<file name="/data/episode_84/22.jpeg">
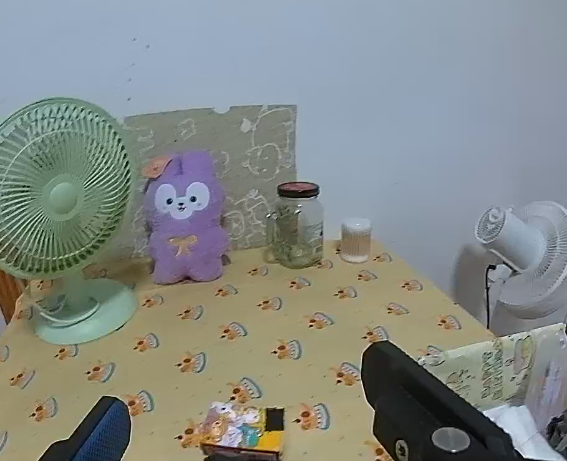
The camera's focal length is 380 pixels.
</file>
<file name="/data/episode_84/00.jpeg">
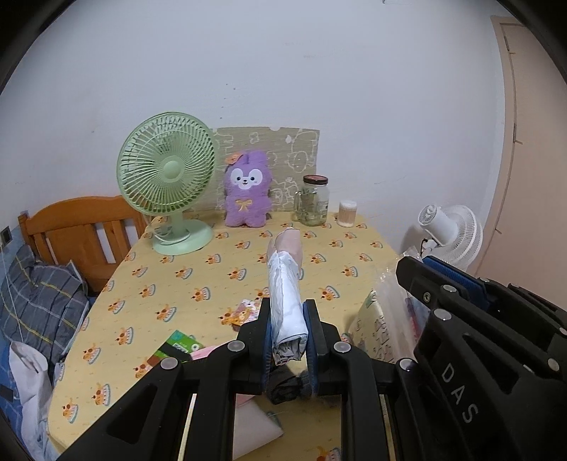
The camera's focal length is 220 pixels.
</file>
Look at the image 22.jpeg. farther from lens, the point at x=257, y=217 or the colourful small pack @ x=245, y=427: The point at x=257, y=217
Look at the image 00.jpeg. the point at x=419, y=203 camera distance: 0.781 metres
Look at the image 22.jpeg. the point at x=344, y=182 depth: 0.778 metres
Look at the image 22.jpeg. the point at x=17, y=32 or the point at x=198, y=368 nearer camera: The point at x=198, y=368
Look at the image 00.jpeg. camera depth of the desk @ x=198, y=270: 0.437 metres
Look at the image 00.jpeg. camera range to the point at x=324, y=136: 0.620 metres
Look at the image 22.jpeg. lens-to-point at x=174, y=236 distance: 0.608 metres
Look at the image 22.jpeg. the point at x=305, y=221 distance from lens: 0.656 metres
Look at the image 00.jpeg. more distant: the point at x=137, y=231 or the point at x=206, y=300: The point at x=137, y=231
